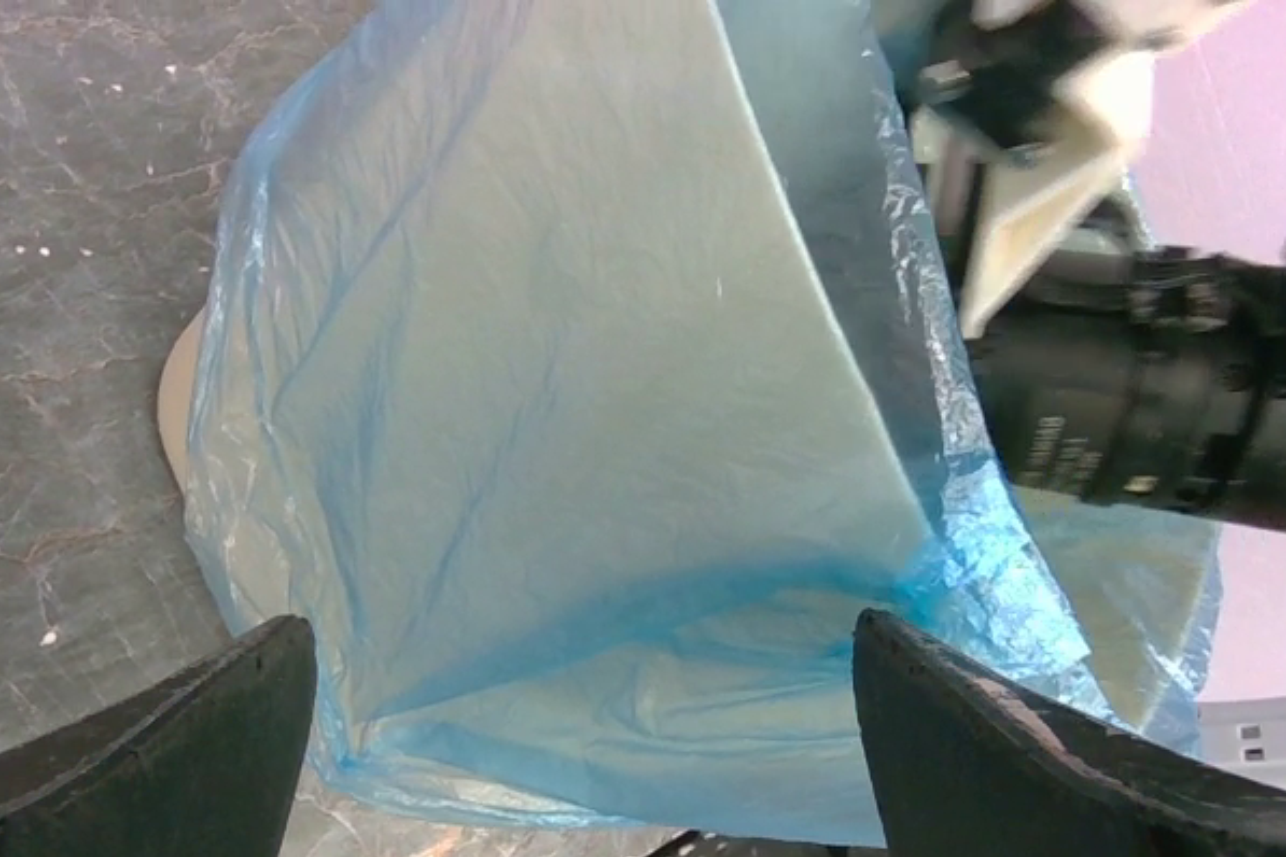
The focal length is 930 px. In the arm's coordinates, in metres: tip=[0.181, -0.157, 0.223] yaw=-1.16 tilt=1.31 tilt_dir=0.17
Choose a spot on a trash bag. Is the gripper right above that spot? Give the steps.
Trash bag: at (586, 442)
Going straight down, the gripper lands at: (140, 743)
Error right in the image ≈ -0.003 m
Error up in the image ≈ 0.031 m
Image right, in the arm's axes = (cos(yaw), sin(yaw)) = (cos(-1.16), sin(-1.16)) = (0.399, -0.917)
Image up, in the arm's axes = (-sin(yaw), cos(yaw)) = (0.917, 0.399)
Move = error right × image right + error up × image up = -0.003 × (0.399, -0.917) + 0.031 × (0.917, 0.399) = (0.027, 0.015) m
Target = tip + move = (0.181, -0.157) + (0.027, 0.015) = (0.208, -0.142) m
Length of the move = √(0.027² + 0.015²) = 0.031 m
Lined up (within 0.02 m)? 0.031 ≥ 0.02, so no
